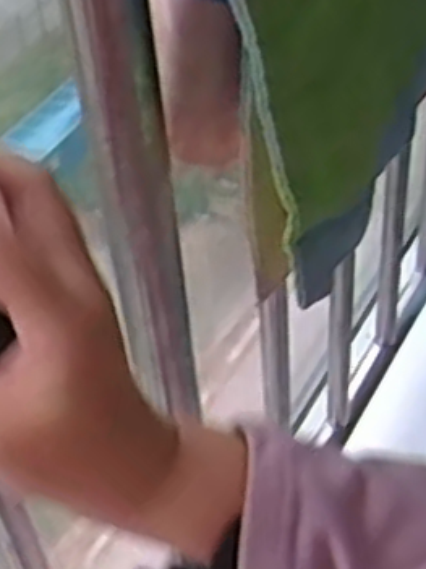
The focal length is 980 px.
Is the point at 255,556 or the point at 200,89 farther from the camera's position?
the point at 200,89

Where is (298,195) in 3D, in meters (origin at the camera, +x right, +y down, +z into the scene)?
(0.037, -0.037, 0.424)

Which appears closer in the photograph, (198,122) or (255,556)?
(255,556)

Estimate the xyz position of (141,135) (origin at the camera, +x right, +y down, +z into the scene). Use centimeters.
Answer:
(-3.2, -6.7, 46.5)

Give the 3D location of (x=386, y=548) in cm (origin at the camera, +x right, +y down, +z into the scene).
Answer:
(6.8, 10.4, 37.4)

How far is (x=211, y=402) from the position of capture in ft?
3.653

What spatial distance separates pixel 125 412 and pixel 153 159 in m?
0.158

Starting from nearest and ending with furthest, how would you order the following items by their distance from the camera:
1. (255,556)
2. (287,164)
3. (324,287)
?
(255,556)
(287,164)
(324,287)

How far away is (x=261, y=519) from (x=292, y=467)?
0.079 ft

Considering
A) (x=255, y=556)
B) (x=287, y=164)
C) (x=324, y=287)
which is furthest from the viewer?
(x=324, y=287)

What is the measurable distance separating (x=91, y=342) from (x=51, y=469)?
4.7 centimetres

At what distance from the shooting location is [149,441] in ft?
1.193

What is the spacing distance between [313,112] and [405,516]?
0.171 metres

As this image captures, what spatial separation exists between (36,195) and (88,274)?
3.2 cm

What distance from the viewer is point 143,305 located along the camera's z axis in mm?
534

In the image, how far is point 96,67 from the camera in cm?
43.9

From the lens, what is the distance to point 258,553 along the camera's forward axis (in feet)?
1.210

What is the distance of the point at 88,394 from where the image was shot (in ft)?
1.134

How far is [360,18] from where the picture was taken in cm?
41.4

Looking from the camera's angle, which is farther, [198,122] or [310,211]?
[198,122]

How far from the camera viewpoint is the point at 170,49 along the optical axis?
18.28 inches

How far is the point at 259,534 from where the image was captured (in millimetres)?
367

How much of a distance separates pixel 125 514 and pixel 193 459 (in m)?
0.034
